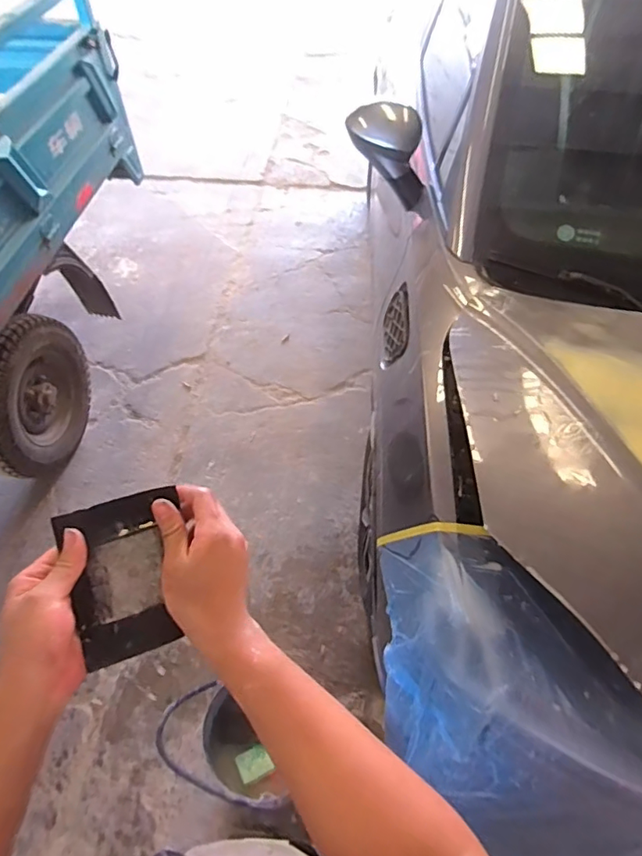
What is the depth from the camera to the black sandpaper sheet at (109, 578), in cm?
46.9
